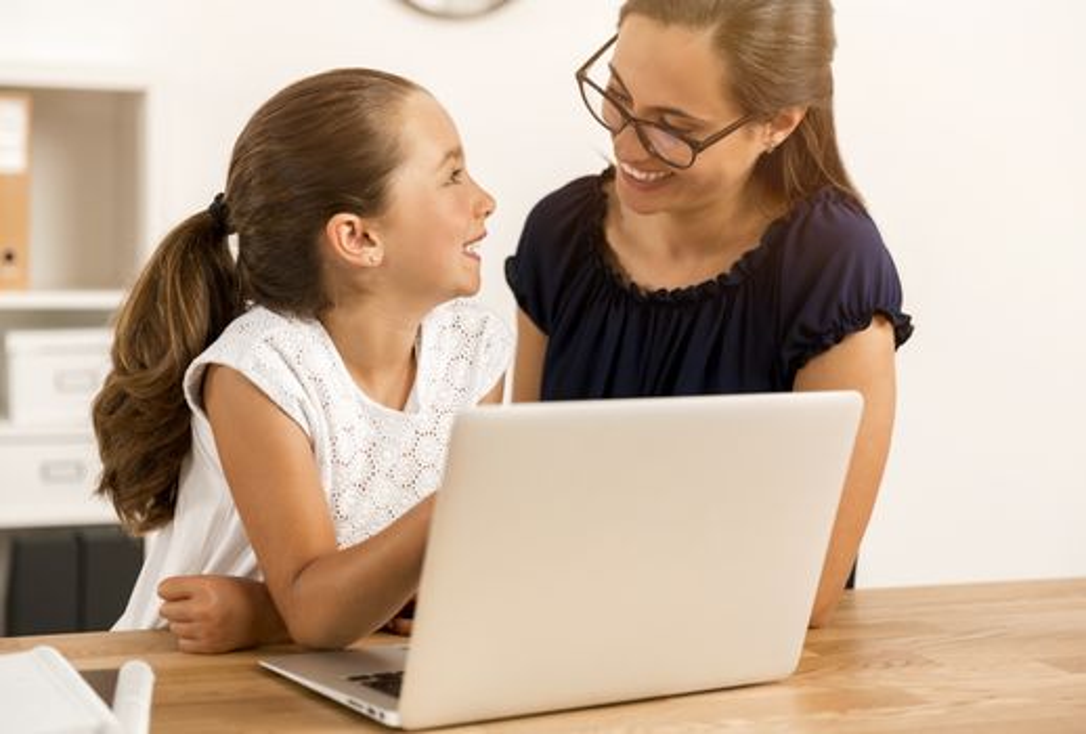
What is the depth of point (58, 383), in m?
3.81
